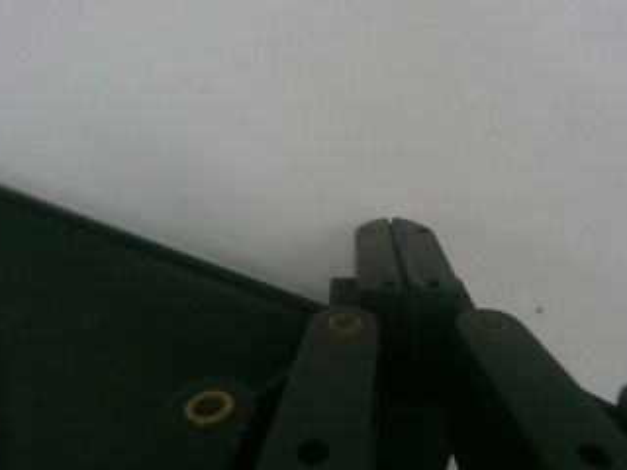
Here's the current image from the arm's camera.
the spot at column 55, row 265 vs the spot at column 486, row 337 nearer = the spot at column 486, row 337
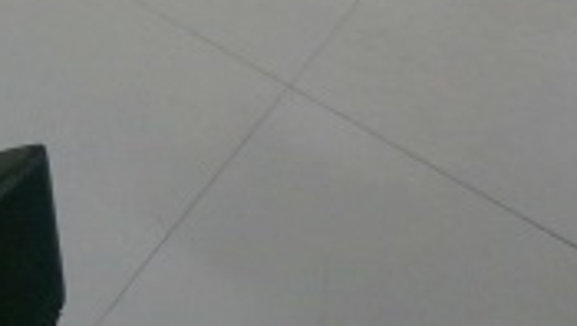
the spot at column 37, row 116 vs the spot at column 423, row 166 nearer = the spot at column 423, row 166
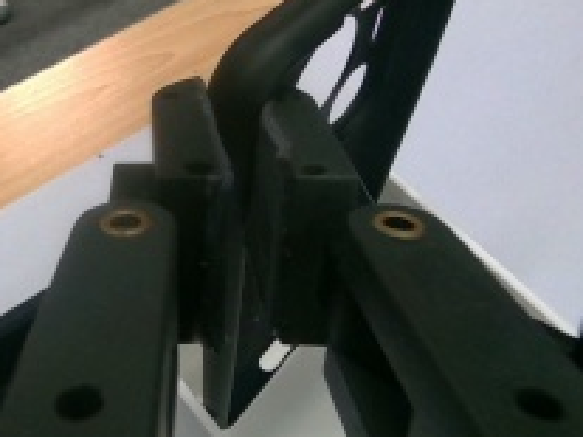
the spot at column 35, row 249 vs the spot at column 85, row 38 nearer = the spot at column 35, row 249
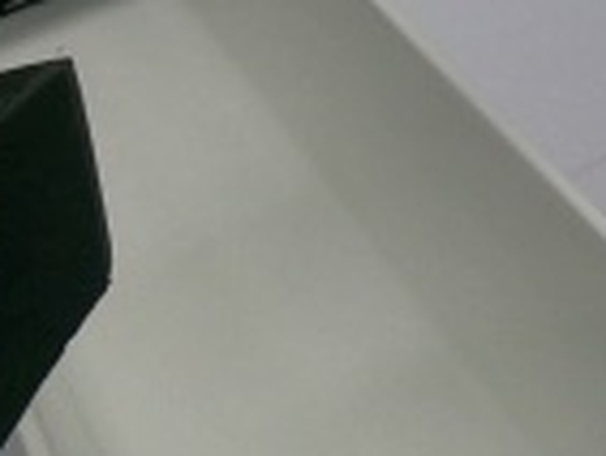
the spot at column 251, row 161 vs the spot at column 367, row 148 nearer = the spot at column 367, row 148
